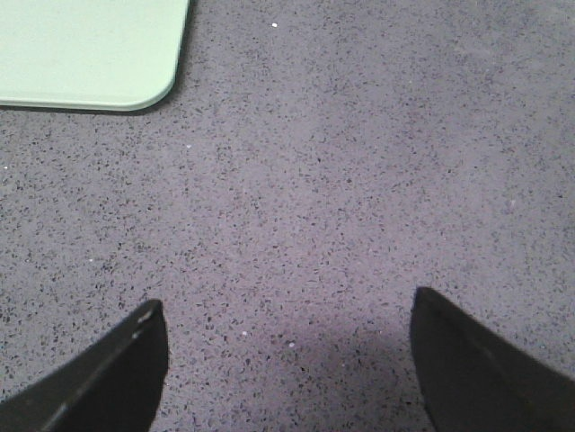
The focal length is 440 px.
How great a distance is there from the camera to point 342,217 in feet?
0.955

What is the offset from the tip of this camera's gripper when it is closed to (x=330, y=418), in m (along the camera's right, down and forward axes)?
(0.021, 0.079, 0.116)

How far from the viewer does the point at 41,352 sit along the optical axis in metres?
0.243

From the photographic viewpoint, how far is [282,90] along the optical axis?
0.343 m

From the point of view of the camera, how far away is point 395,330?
0.256 meters

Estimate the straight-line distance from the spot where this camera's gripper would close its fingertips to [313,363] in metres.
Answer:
0.141

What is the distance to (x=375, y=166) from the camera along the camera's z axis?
0.312 meters

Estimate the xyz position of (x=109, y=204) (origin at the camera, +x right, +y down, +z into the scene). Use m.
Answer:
(-0.114, -0.001, 0.288)

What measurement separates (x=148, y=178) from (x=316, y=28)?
0.640ft

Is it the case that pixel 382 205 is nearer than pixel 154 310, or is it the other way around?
pixel 154 310

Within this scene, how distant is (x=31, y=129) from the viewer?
0.315 meters

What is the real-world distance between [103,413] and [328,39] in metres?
0.351

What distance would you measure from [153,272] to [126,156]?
3.52 inches

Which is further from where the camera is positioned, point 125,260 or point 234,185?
point 234,185

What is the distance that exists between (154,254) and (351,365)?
13.4cm

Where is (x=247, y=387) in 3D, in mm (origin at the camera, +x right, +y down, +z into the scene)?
(-20, 97, 238)

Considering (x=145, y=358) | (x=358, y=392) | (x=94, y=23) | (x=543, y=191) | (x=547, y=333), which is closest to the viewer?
(x=145, y=358)

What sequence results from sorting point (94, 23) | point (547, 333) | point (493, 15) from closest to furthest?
point (547, 333), point (94, 23), point (493, 15)

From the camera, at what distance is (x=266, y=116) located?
0.330 m

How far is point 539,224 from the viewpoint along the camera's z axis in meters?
0.295

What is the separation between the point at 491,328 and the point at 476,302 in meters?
0.016

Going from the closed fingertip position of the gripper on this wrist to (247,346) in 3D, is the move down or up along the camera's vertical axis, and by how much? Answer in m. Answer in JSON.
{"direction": "down", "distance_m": 0.047}

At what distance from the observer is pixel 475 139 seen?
12.91 inches

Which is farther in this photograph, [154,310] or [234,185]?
[234,185]

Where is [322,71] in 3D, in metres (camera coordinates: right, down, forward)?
(0.031, -0.107, 0.355)

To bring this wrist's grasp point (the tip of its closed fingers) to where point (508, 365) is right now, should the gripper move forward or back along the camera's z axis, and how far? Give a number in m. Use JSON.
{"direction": "back", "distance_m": 0.039}

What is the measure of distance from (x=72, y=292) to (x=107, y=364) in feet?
0.659
